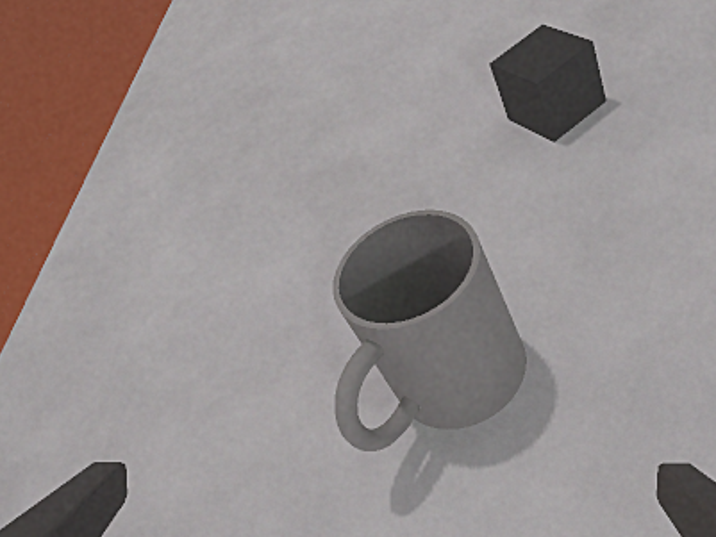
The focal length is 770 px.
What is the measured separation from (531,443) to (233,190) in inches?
13.04

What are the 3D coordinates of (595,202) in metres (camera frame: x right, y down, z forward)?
(0.136, -0.038, 0.437)

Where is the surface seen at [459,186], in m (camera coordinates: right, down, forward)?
(0.066, -0.053, 0.494)

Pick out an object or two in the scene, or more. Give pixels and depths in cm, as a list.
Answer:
- mug [432, 350]: 33.2 cm
- block [549, 81]: 45.9 cm

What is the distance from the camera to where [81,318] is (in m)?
0.56

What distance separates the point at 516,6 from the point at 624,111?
181mm

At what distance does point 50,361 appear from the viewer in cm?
54.2

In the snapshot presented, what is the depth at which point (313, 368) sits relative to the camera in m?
0.44

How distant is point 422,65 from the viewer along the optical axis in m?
0.61

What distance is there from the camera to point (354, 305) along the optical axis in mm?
366

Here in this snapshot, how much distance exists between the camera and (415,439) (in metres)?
0.38

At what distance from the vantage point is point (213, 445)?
431mm

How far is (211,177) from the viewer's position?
2.040 ft
